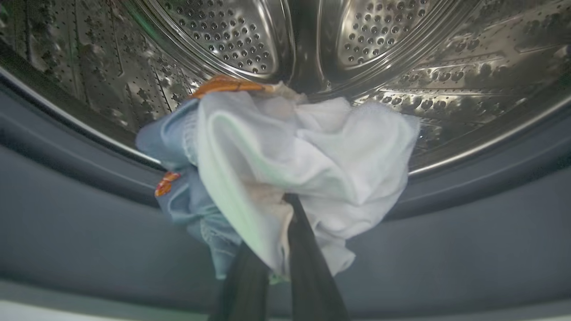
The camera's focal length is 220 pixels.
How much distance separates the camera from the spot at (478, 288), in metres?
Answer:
0.084 metres.
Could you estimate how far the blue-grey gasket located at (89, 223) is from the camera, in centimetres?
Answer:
10.6 centimetres.
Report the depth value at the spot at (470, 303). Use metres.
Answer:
0.084 metres.
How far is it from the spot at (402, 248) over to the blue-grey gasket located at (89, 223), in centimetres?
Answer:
15.9 centimetres.
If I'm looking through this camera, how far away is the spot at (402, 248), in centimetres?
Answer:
11.2 centimetres.
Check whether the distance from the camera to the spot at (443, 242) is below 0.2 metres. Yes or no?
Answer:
Yes.
